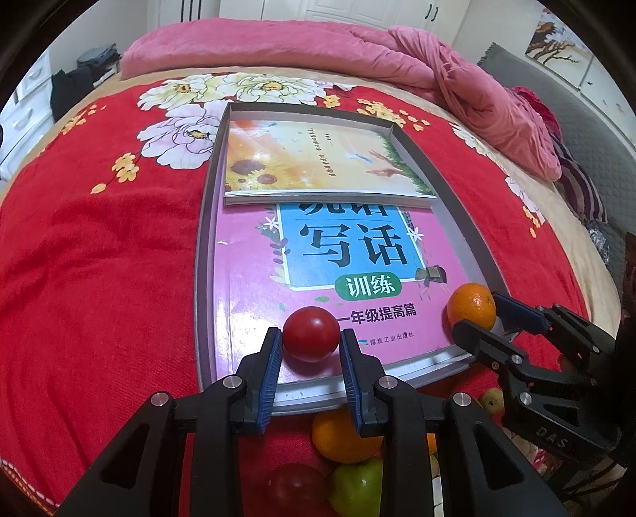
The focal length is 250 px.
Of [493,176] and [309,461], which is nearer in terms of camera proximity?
[309,461]

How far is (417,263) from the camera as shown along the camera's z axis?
189 millimetres

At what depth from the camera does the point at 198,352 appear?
3.73 inches

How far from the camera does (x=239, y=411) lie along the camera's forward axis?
0.222 ft

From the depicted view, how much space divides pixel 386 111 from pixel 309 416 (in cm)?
43.2

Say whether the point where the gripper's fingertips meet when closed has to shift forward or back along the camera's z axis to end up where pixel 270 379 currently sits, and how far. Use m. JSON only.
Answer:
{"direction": "back", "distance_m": 0.040}

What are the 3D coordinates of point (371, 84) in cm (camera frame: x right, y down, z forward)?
(14.9, -48.3, 48.3)

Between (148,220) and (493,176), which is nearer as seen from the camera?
(148,220)

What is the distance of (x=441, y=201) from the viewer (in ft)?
0.751

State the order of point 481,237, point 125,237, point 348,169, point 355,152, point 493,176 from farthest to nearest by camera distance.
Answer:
point 493,176
point 355,152
point 348,169
point 481,237
point 125,237

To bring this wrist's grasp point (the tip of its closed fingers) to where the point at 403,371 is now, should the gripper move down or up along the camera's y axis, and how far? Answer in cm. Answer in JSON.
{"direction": "down", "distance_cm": 2.8}

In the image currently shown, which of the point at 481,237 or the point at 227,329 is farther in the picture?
the point at 481,237

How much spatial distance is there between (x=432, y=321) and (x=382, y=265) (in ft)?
0.187

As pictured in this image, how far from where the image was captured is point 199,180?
0.609 feet

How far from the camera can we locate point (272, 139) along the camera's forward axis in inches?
8.87

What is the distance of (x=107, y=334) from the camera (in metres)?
0.113

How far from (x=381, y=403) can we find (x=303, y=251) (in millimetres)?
119

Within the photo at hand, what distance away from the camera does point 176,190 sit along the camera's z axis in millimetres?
170

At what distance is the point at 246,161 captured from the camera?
19.7 cm

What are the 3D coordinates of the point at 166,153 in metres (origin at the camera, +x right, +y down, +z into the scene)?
(-0.144, -0.117, 0.189)

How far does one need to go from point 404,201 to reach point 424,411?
0.197 m

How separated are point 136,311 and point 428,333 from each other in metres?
0.199

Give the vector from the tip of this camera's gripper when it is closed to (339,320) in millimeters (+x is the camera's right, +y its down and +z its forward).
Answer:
(16, -5, 19)

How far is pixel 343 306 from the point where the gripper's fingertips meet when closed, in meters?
0.034

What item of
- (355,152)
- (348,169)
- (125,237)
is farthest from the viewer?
(355,152)

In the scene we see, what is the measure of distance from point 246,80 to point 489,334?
1.521ft

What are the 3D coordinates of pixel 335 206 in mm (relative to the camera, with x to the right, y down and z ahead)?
(18, -55, 199)
